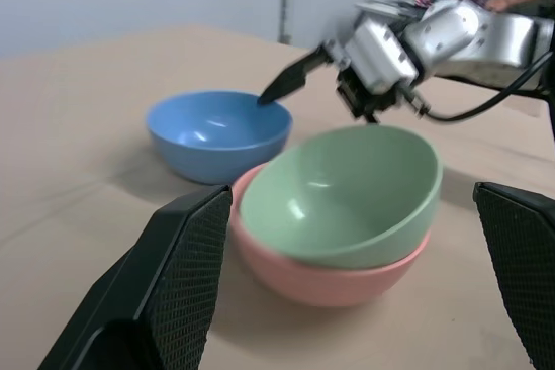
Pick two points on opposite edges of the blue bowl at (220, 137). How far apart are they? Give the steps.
Physical size ≈ 11.7 cm
Edges: (151, 137), (287, 137)
Size in pixels = 287 - 151 = 136 px
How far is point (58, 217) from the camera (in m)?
0.311
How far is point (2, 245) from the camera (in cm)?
28.1
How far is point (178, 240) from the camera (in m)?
0.068
